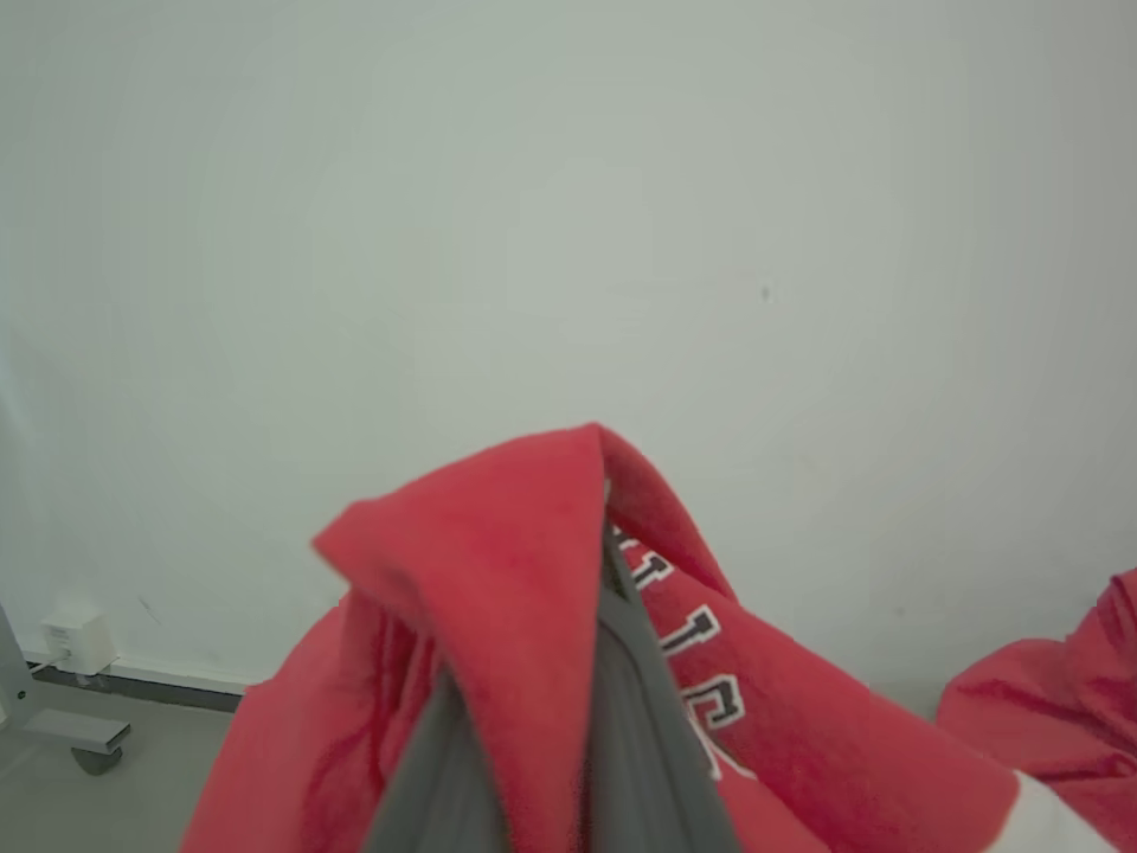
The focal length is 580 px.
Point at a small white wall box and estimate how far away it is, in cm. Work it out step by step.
Pixel: (78, 641)
Endpoints: (68, 612), (90, 675)
Apparent size = √((90 − 68)² + (675 − 612)²) = 67 px
True size ≈ 10.4 cm
Distance from the camera = focal length × true size ÷ apparent size = 580 × 10.4 ÷ 67 = 90.0 cm
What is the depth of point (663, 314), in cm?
56.6
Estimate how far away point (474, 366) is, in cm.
62.8
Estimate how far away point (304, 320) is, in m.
0.655
